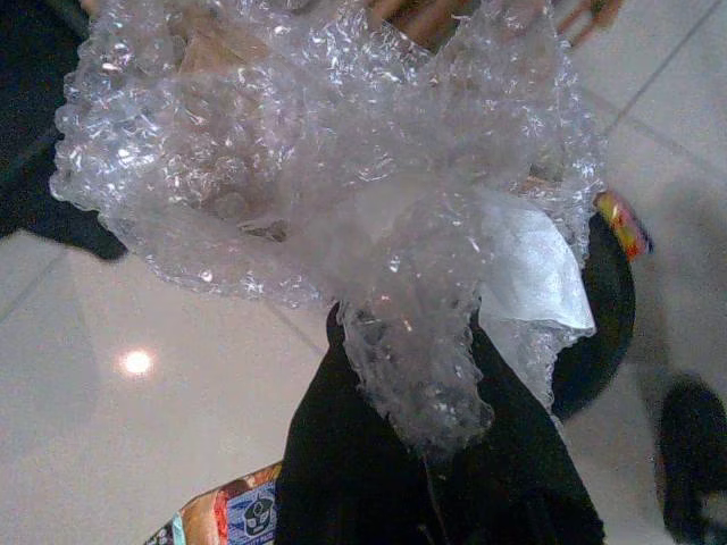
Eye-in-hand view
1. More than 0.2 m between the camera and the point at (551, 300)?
no
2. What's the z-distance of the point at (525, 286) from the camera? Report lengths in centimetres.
11.1 cm
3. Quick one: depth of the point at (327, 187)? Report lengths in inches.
4.5 in
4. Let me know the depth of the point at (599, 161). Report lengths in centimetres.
12.1 cm
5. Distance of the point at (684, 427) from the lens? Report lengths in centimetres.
56.5 cm
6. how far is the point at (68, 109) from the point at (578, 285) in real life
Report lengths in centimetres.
14.4 cm
